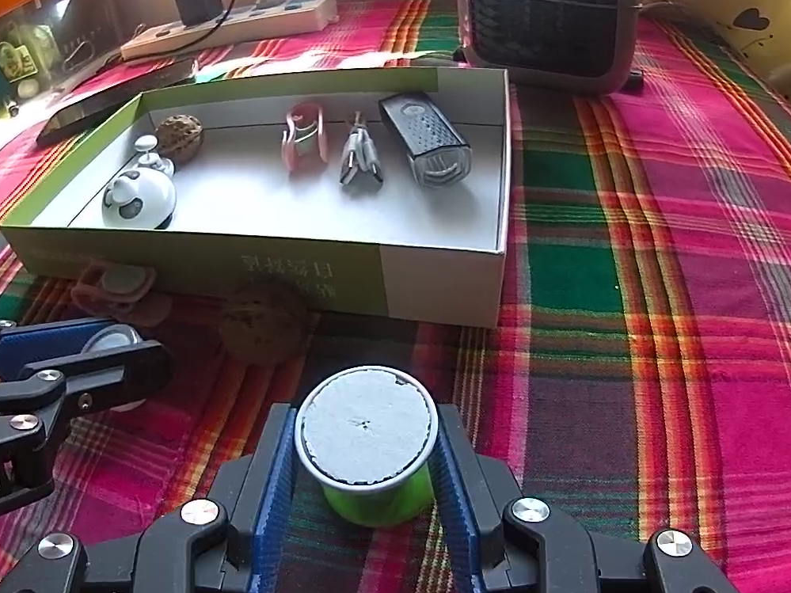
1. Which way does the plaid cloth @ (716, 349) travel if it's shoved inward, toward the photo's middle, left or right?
Left
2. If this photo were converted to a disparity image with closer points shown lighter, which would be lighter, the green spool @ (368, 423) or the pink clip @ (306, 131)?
The green spool
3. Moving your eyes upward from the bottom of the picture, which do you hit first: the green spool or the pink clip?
The green spool
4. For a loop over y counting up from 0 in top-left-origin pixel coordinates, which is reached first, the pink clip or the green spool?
The pink clip
